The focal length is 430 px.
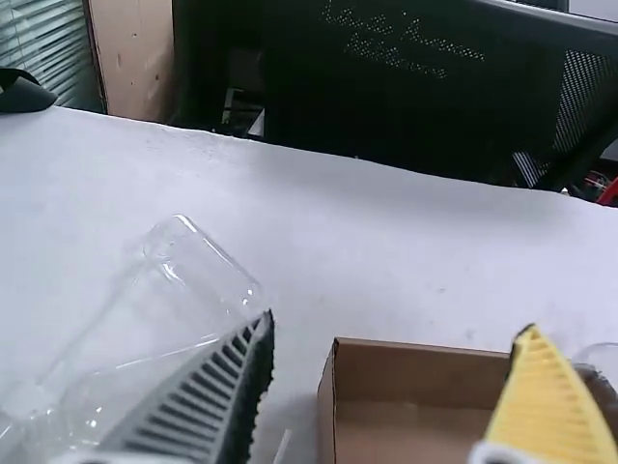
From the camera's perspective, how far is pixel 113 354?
0.828 feet

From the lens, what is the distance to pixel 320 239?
0.361 meters

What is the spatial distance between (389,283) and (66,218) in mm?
249

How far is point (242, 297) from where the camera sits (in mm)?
300

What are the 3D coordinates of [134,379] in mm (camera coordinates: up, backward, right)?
(-81, -243, -97)

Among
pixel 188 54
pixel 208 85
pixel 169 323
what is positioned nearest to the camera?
pixel 169 323

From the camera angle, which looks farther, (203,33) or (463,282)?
(203,33)

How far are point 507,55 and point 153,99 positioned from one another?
854 millimetres

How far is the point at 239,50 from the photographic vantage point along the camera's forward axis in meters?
1.449

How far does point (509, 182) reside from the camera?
59.6cm

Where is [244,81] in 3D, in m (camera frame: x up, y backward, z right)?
(0.525, -1.517, -0.227)

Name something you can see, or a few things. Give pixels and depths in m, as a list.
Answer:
- table [385,242]: 0.373 m

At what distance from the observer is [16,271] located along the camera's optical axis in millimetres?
285

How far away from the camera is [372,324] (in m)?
0.302

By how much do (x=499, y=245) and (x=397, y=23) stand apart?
24.5 centimetres

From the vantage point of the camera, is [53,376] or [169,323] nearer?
[53,376]

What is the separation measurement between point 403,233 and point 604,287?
0.179 meters

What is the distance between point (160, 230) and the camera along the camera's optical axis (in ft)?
1.103
